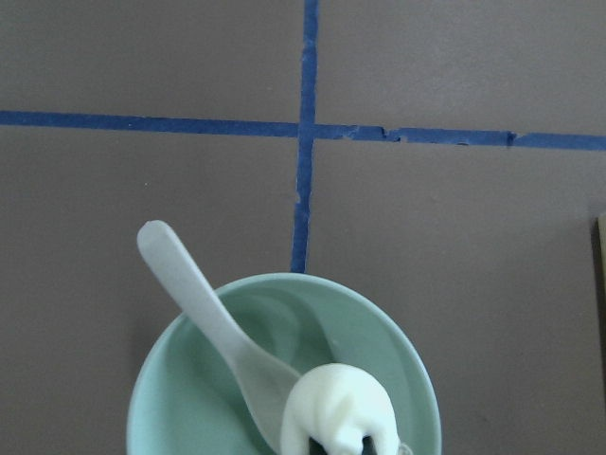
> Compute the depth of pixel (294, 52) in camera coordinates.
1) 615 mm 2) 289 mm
2
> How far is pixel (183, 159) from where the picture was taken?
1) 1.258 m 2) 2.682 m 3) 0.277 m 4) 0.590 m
3
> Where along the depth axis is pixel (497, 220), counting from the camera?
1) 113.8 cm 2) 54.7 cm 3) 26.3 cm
3
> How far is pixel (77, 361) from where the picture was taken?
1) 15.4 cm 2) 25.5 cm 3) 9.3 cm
2
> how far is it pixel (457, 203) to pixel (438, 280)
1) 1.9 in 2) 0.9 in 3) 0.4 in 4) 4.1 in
1
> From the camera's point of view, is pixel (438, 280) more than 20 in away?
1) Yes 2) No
2
